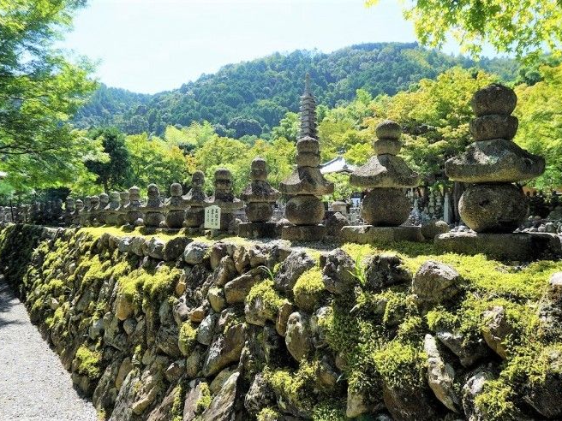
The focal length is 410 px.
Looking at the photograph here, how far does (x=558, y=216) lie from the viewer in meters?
16.3

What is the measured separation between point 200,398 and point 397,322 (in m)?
2.34

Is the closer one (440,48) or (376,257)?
(376,257)

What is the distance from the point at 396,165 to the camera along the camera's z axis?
4281 millimetres

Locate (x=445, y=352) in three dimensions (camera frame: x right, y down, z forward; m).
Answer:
(0.94, 0.81, 2.34)

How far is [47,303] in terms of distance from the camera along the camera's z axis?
10899 millimetres

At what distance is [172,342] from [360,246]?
2613 millimetres

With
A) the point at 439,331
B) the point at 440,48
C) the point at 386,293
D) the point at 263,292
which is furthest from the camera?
the point at 440,48

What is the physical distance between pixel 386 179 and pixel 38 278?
12447 mm

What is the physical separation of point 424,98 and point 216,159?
81.6 ft

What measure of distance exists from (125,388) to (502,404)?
206 inches

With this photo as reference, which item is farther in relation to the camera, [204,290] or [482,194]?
[204,290]

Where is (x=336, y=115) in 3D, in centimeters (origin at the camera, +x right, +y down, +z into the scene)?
(825, -1420, 6133)

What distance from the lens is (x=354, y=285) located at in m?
3.14

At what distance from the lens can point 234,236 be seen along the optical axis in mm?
6773

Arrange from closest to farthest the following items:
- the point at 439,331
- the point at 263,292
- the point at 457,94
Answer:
the point at 439,331 < the point at 263,292 < the point at 457,94

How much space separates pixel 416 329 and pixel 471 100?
2172 millimetres

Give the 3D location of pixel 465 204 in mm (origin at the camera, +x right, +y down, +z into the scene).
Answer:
(1552, -54, 3431)

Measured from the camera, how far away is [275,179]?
34312 mm

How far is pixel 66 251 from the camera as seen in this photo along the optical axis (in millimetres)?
11606

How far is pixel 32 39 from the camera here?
542 inches

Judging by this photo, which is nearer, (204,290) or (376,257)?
(376,257)

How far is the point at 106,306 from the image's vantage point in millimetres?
7441
